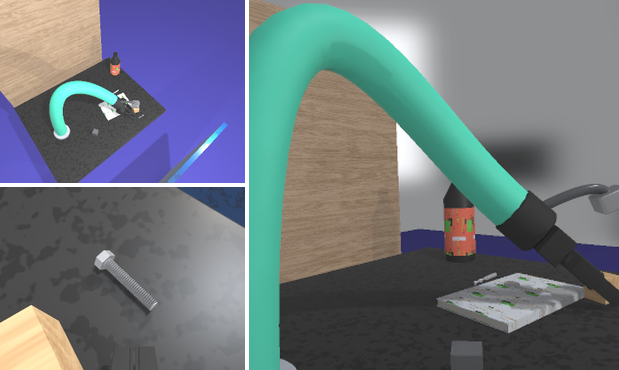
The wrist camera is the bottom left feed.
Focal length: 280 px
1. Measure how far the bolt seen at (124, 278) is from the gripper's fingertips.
41 mm
